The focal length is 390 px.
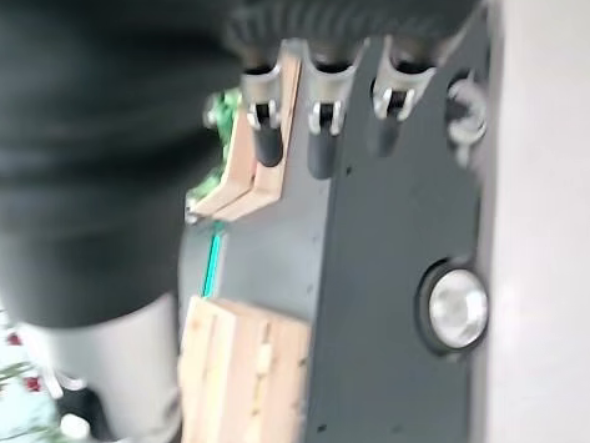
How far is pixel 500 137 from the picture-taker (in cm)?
52.1

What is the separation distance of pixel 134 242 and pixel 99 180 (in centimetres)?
1.5

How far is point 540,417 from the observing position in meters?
0.393

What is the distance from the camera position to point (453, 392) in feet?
1.476

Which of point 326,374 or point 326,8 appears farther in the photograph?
point 326,374

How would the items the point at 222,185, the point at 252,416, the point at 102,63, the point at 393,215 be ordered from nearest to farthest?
the point at 102,63, the point at 252,416, the point at 393,215, the point at 222,185

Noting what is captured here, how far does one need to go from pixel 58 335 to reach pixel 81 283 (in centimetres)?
1.6

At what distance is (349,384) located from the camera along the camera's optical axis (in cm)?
40.0

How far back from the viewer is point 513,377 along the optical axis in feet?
1.397

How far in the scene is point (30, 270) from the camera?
0.066 m

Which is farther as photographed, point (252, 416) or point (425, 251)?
point (425, 251)

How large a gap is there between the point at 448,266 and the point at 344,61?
1.290 ft

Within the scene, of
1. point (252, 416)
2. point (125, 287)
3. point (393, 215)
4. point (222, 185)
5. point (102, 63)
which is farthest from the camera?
point (222, 185)

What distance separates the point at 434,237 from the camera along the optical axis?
0.478 metres

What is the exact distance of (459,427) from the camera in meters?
0.446

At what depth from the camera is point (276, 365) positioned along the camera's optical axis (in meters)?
0.387

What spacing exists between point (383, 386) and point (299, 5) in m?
0.417

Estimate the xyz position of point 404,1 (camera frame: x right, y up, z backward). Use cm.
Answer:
(1.8, 3.7, -7.2)

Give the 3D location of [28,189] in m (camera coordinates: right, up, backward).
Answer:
(-0.040, 0.005, -0.057)

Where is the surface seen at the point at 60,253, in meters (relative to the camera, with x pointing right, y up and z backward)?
(-0.040, -0.006, -0.065)

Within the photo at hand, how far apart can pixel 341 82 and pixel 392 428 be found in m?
0.387

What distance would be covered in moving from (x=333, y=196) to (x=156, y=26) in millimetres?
388

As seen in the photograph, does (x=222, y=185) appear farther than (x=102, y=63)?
Yes
